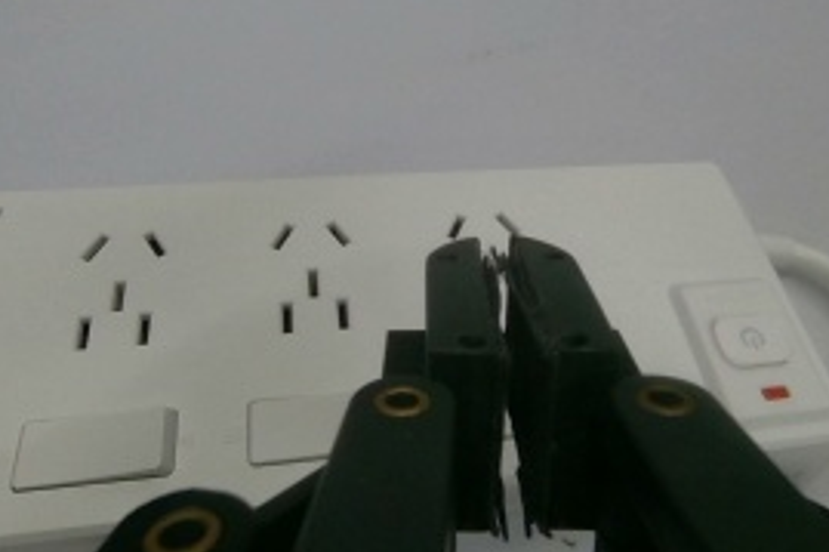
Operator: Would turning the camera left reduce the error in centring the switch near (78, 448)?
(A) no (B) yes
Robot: B
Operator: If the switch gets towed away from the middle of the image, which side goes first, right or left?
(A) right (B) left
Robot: B
